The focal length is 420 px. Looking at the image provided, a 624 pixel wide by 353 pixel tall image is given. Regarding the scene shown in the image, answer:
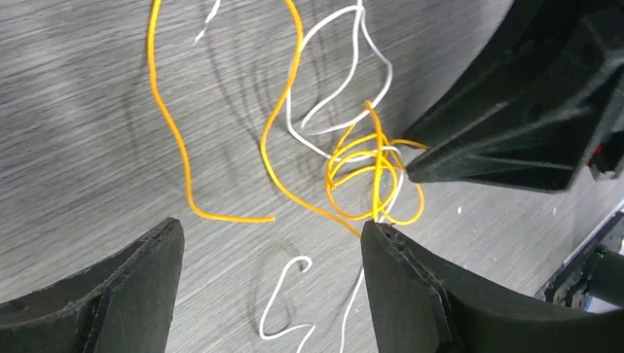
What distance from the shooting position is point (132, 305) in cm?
9.3

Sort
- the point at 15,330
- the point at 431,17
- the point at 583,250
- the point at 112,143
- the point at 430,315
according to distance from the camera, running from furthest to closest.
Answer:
1. the point at 583,250
2. the point at 431,17
3. the point at 112,143
4. the point at 430,315
5. the point at 15,330

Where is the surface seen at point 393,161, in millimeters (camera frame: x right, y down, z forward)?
(50, -9, 261)

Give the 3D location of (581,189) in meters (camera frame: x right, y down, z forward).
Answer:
(0.301, 0.014, 0.487)

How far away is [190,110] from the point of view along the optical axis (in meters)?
0.170

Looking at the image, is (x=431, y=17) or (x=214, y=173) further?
(x=431, y=17)

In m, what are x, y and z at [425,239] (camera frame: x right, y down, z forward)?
(0.082, 0.046, 0.310)

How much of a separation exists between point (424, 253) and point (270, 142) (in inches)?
4.27

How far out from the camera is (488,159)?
0.722 feet

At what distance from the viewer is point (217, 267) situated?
199 millimetres

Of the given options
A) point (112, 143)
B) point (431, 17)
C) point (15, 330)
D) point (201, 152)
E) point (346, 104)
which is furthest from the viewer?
point (431, 17)

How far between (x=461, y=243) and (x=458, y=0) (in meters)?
0.185

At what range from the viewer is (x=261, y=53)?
18.4 centimetres

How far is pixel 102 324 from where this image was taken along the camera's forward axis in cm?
7.7

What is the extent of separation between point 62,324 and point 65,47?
0.108 m

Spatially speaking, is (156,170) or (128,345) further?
(156,170)

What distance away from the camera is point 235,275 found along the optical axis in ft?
0.682

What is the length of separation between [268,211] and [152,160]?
2.60 inches

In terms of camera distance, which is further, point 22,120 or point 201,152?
point 201,152

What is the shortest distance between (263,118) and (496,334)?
0.149 m

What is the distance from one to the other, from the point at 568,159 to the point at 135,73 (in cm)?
19.6

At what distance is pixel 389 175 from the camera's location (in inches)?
10.32

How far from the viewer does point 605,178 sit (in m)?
0.217
